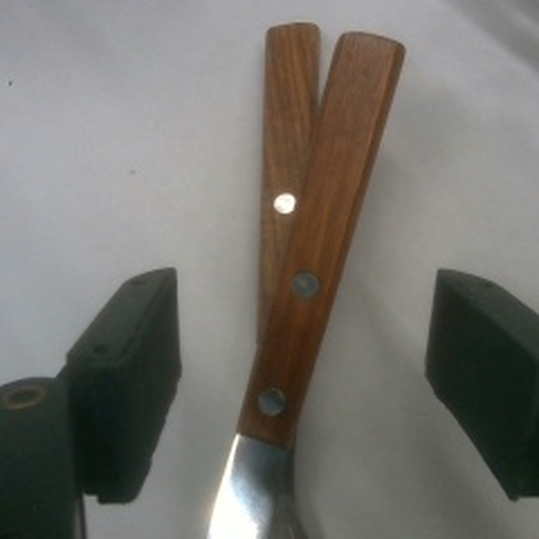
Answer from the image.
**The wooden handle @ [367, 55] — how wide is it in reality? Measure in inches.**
0.5

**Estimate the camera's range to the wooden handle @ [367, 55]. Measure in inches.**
4.5

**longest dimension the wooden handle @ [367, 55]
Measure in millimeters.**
96

